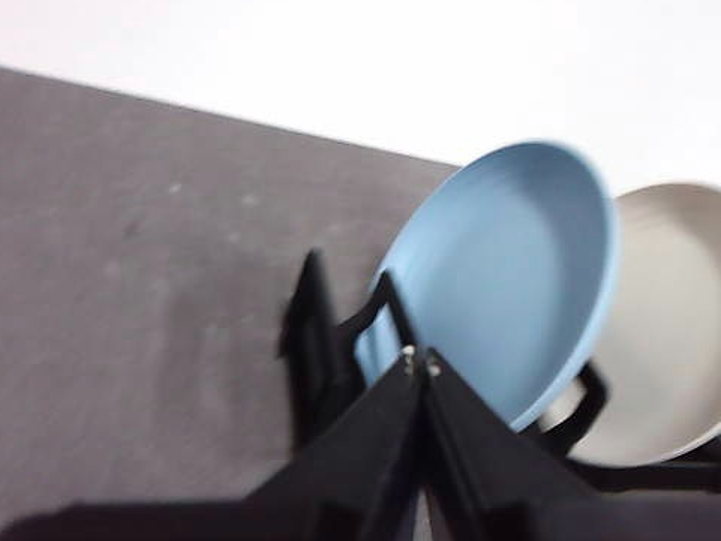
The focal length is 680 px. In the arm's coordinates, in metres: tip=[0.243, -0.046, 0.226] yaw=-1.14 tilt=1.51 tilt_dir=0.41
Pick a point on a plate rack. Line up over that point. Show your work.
Plate rack: at (323, 342)
Where the gripper would land: below the picture
Offset right in the picture ≈ -0.011 m
Offset up in the picture ≈ 0.197 m
Picture right, in the arm's axes = (cos(yaw), sin(yaw)) = (cos(-1.14), sin(-1.14)) = (0.418, -0.909)
Picture up, in the arm's axes = (-sin(yaw), cos(yaw)) = (0.909, 0.418)
Move = offset right × picture right + offset up × picture up = -0.011 × (0.418, -0.909) + 0.197 × (0.909, 0.418) = (0.174, 0.092) m
Goal = tip + move = (0.243, -0.046) + (0.174, 0.092) = (0.417, 0.046) m
Length of the move = √(0.174² + 0.092²) = 0.197 m
Lined up already (within 0.02 m)? 0.197 ≥ 0.02, so no
